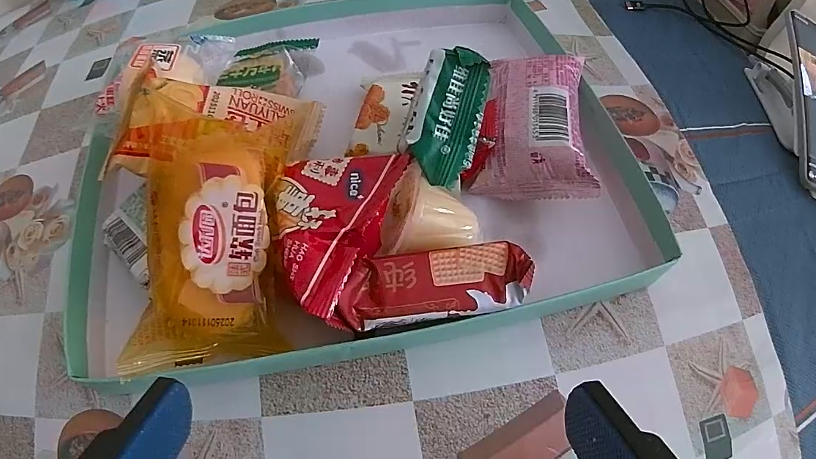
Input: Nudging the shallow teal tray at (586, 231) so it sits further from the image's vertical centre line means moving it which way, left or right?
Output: right
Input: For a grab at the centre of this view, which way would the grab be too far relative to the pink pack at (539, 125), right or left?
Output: left
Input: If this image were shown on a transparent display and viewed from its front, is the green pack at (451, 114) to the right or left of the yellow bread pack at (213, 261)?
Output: right
